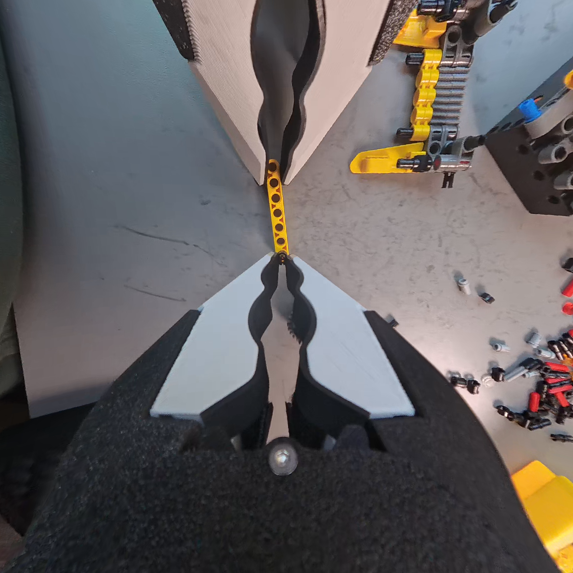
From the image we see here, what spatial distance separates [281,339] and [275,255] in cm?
7.1

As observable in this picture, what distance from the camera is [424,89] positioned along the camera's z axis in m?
0.135

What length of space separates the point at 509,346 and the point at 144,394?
0.231 meters

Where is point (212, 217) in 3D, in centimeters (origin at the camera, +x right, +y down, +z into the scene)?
(-4.3, -4.1, 15.8)

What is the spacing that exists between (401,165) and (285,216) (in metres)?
0.066

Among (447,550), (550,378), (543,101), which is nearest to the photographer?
(447,550)

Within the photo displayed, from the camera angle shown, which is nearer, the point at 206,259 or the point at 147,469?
the point at 147,469

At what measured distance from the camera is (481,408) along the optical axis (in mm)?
211

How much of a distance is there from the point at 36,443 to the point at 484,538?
10.12 inches

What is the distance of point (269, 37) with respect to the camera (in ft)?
0.429

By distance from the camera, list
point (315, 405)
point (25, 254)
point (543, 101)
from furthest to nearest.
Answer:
point (25, 254) → point (543, 101) → point (315, 405)

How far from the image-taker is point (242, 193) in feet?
0.506

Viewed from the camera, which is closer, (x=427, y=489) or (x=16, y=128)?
(x=427, y=489)

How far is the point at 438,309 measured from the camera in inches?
7.17

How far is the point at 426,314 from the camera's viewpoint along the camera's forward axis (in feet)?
0.601

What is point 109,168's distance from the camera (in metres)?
0.148

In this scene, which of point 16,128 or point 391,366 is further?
point 16,128

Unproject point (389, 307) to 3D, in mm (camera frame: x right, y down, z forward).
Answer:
(69, 14, 180)

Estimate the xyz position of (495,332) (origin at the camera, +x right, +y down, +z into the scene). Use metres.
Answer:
(0.146, 0.032, 0.189)

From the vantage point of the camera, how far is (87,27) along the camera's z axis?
0.127 metres

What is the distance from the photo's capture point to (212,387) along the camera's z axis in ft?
0.227

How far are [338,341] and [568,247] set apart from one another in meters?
0.187

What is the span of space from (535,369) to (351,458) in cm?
22.0
